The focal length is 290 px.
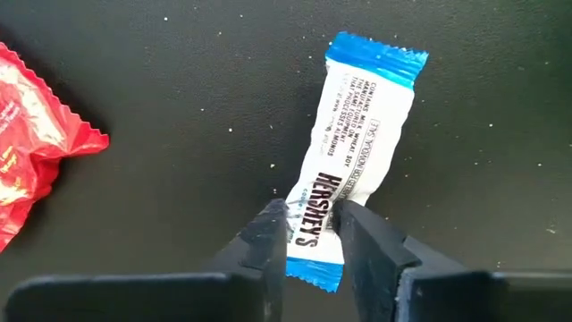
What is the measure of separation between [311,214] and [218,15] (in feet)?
0.26

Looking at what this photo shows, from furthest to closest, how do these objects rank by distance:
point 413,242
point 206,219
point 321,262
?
point 206,219
point 321,262
point 413,242

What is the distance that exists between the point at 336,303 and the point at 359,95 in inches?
3.62

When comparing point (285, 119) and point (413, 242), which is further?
point (285, 119)

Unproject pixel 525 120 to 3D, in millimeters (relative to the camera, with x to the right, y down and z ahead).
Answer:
(88, -16, 109)

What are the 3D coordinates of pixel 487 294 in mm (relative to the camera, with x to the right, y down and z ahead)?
(26, 17, 38)

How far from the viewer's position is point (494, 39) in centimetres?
10.3

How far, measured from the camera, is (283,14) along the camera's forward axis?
0.347 feet

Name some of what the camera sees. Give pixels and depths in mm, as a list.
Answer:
- blue-and-white candy [357, 144]: 90 mm

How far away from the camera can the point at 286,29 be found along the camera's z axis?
107mm

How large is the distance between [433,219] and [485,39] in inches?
2.75

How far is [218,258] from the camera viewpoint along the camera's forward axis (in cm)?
6.2

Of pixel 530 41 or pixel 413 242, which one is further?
pixel 530 41

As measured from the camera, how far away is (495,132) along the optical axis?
0.361 feet

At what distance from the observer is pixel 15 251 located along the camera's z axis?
0.421 feet

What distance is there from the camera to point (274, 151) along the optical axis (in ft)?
0.39

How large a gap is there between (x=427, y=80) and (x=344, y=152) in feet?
0.15

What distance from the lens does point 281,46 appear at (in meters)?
0.11
